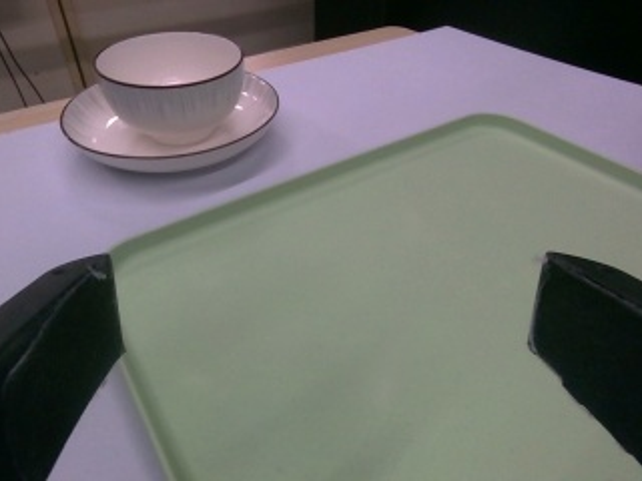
Check which of the bowl at (169, 75) and the tray at (326, 305) is farther from the camera. Format: JSON Answer: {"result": "bowl"}
What's the grasp width for the bowl at (169, 75), in m? Format: JSON Answer: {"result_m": 0.100}
